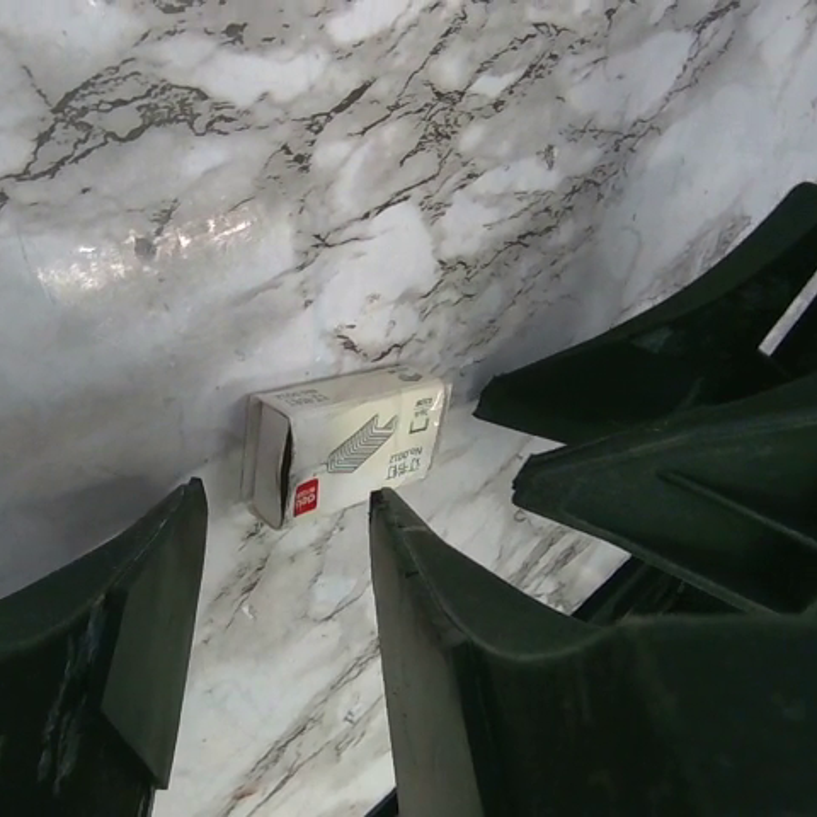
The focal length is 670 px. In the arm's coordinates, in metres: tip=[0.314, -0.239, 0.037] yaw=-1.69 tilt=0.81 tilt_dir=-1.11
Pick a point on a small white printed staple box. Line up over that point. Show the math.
Small white printed staple box: pixel (331, 441)
Going straight down, the gripper lands at: (262, 484)
Offset right in the picture: about 0.018 m
Offset up in the picture: about 0.006 m
Picture right, in the arm's axes = (cos(yaw), sin(yaw)) = (cos(-1.69), sin(-1.69)) = (-0.119, -0.993)
Picture up, in the arm's axes = (-sin(yaw), cos(yaw)) = (0.993, -0.119)
Move = offset right * picture right + offset up * picture up = 0.018 * (-0.119, -0.993) + 0.006 * (0.993, -0.119) = (0.004, -0.019) m
Goal = tip + move = (0.314, -0.239) + (0.004, -0.019) = (0.318, -0.258) m
Distance to move = sqrt(0.004^2 + (-0.019)^2) = 0.019 m
Already lined up (within 0.02 m)? 0.019 < 0.02, so yes
